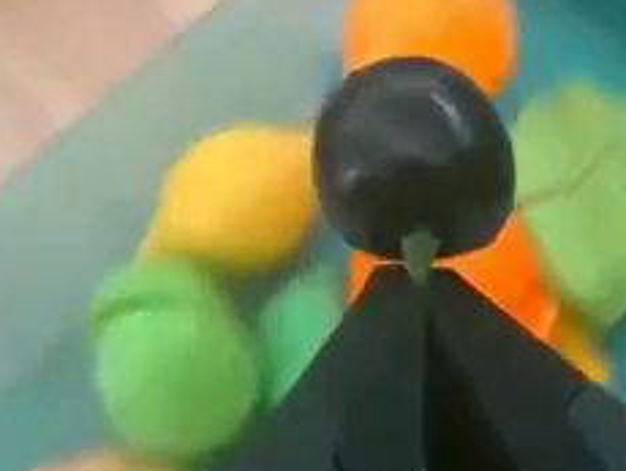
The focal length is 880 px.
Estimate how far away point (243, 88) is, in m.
0.284
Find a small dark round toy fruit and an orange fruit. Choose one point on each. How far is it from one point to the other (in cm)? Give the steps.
Small dark round toy fruit: at (412, 145), depth ≈ 11.0 cm
Orange fruit: at (431, 6), depth ≈ 25.8 cm
Difference in the image plane ≈ 4.8 cm
Depth difference = 25.8 - 11.0 = 14.8 cm
Total distance = √(difference in the image plane² + depth difference²) = √(4.8² + 14.8²) = 15.6 cm
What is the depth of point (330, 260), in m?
0.268
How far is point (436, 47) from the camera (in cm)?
25.8
